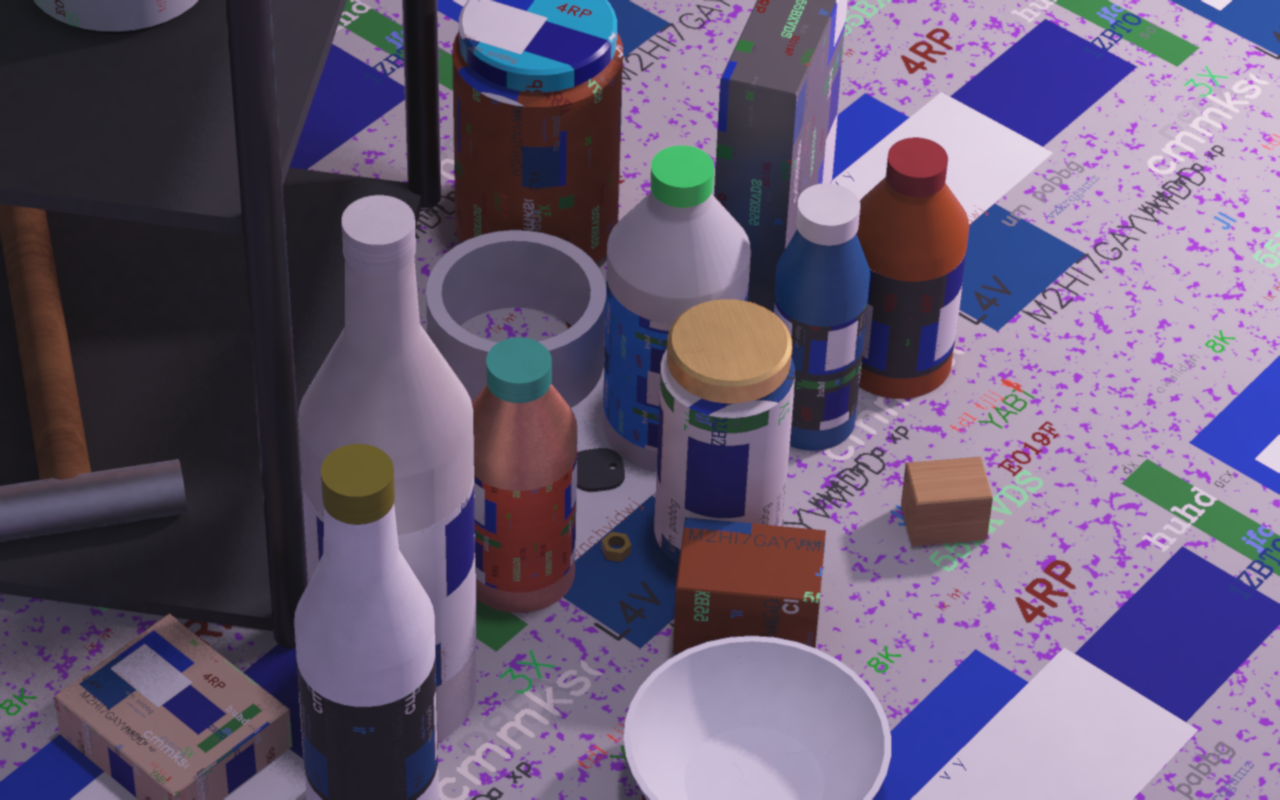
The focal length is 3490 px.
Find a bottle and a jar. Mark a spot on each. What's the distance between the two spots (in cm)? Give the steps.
Bottle: pixel (365, 646), depth ≈ 147.4 cm
Jar: pixel (538, 120), depth ≈ 176.2 cm
Offset across the image ≈ 25.4 cm
Depth offset = 176.2 − 147.4 = 28.8 cm
Straight-line distance = √(offset across the image² + depth offset²) = √(25.4² + 28.8²) = 38.4 cm
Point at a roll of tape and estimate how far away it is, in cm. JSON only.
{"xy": [520, 284], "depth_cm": 182.4}
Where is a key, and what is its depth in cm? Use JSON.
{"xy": [599, 470], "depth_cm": 175.1}
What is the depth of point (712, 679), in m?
1.634
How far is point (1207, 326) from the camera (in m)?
1.839
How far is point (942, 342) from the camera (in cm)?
177.7
